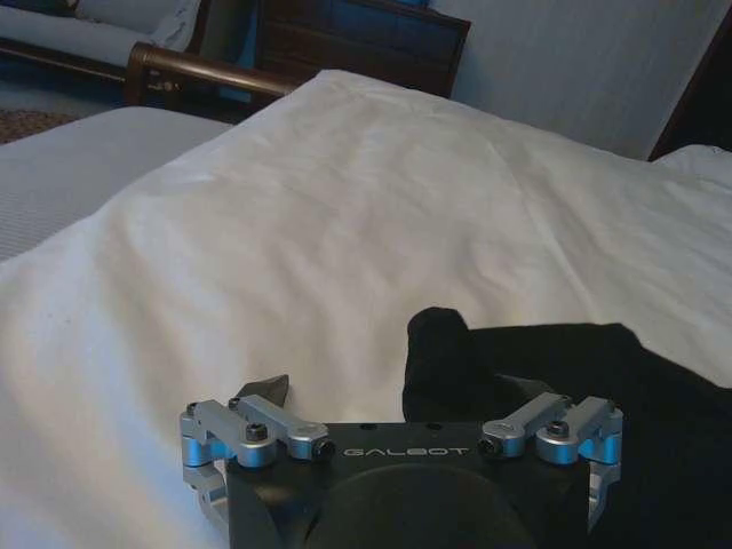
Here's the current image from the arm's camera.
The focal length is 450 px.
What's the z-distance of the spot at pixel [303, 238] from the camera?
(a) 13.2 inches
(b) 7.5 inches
a
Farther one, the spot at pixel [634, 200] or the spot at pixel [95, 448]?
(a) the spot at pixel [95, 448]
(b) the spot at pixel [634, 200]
b
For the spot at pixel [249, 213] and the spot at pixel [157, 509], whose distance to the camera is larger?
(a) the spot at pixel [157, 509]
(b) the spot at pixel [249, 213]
b
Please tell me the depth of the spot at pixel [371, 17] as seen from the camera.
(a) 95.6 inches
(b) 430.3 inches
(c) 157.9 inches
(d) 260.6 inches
a
